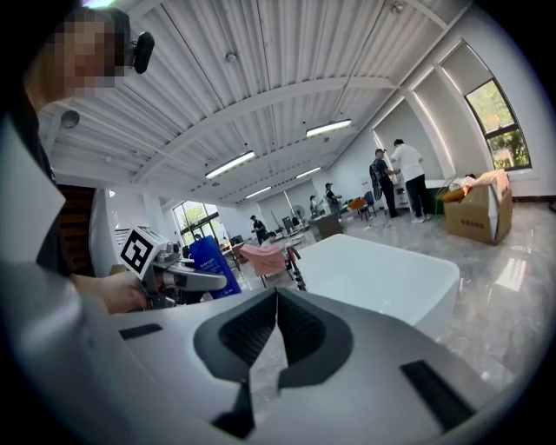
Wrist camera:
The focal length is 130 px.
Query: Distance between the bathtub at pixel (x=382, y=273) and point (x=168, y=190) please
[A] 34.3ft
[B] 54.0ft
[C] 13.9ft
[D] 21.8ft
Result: C
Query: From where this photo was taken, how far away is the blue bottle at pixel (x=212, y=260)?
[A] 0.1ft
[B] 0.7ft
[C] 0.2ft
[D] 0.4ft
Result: B
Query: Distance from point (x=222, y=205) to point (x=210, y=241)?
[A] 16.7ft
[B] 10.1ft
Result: A
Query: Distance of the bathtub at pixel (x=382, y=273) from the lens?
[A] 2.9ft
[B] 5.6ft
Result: A
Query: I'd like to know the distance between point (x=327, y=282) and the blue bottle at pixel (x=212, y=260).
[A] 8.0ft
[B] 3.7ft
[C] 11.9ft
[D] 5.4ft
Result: D
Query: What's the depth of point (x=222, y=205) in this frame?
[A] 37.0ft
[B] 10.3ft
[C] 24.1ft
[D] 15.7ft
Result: D
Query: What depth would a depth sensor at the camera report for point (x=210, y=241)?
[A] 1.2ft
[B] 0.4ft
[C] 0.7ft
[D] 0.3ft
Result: C
